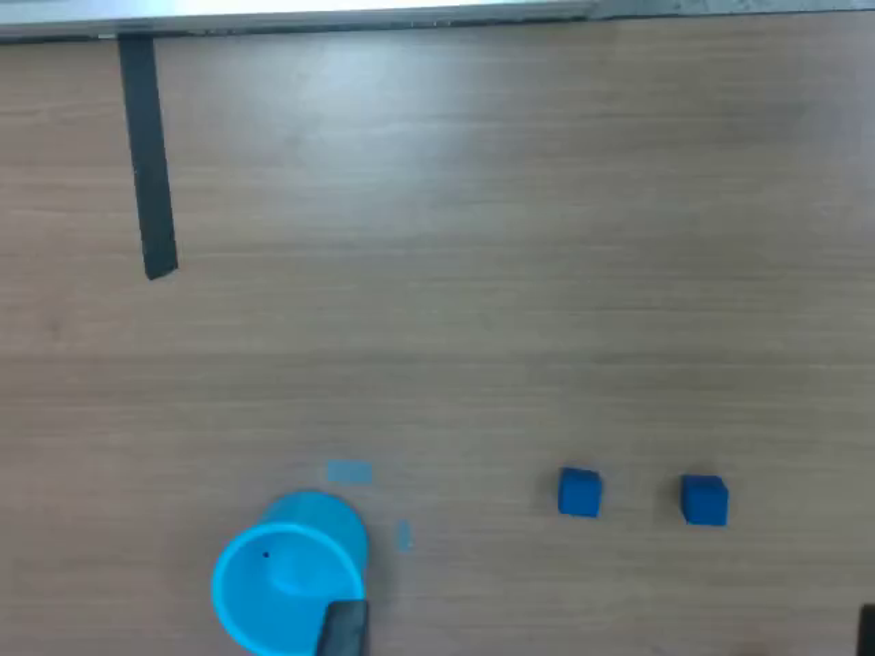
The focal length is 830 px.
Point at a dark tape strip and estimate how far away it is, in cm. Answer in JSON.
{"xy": [146, 159], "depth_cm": 56.1}
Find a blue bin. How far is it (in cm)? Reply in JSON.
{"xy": [287, 576], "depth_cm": 61.7}
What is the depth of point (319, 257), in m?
0.568
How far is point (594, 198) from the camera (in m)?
0.546
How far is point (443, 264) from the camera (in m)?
0.563
